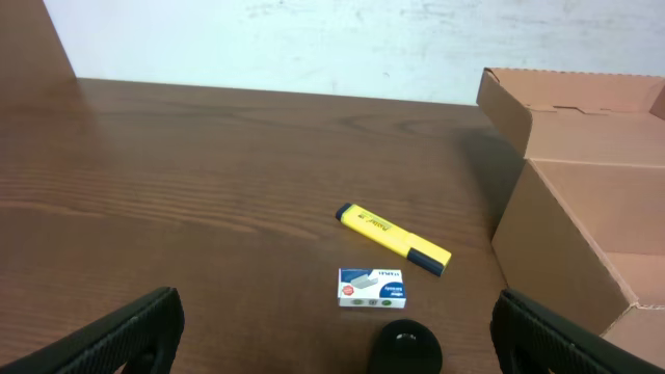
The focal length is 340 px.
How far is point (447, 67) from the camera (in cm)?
56.3
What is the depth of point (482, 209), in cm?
37.2
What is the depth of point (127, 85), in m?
0.617
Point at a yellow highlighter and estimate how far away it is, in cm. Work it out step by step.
Position in the image: (411, 247)
Edges: (341, 208), (446, 265)
Apparent span = √((446 - 341)² + (265 - 208)²) = 119 px
True span ≈ 11.3 cm
Distance from the camera = focal length × true span / apparent span = 340 × 11.3 / 119 = 32.3 cm
